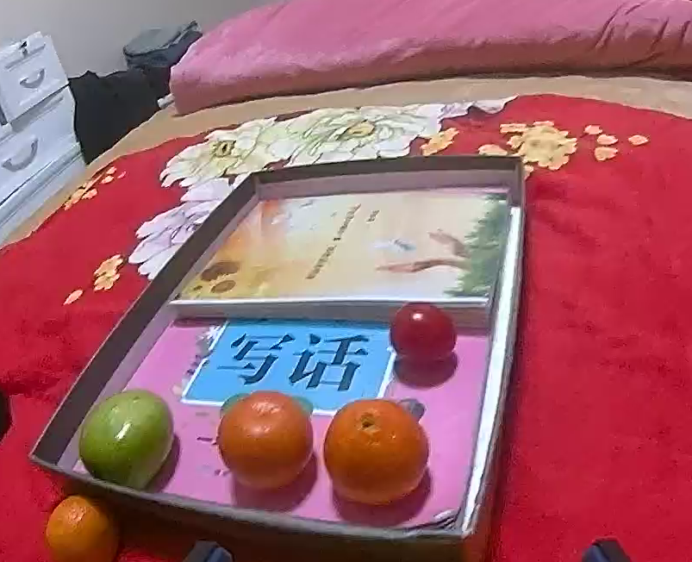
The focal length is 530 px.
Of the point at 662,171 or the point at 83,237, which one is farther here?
the point at 83,237

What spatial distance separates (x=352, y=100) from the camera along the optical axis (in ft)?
2.279

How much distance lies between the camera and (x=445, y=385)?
0.802ft

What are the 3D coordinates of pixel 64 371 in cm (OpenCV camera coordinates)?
(-20.8, 5.4, 34.6)

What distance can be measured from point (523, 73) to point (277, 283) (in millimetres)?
531

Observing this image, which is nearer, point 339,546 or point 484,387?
point 339,546

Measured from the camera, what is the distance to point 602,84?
1.942ft

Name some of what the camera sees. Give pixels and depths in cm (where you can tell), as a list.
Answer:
- shallow grey tray (503, 356)
- green apple (126, 440): 22.0 cm
- small orange (81, 534): 20.0 cm
- red tomato (423, 332): 24.6 cm
- pink book (469, 425): 22.1 cm

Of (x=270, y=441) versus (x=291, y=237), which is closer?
(x=270, y=441)

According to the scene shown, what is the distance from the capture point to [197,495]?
8.82 inches

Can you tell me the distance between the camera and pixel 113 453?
216mm

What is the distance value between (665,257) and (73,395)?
353 millimetres

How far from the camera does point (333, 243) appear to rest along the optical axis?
1.185ft

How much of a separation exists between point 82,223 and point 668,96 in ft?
2.277

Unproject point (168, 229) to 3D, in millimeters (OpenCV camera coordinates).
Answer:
(-159, -51, 457)

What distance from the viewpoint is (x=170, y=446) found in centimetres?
23.9

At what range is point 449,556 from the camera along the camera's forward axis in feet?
0.510

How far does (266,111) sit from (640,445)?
688mm
